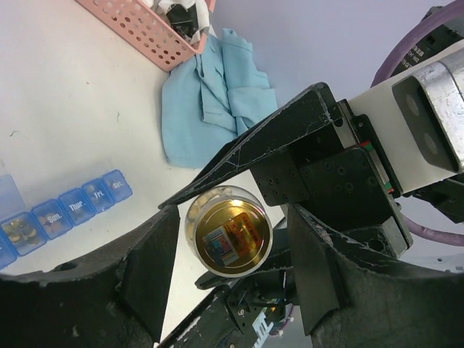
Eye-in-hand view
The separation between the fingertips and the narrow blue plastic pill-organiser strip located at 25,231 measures 24.5 centimetres.
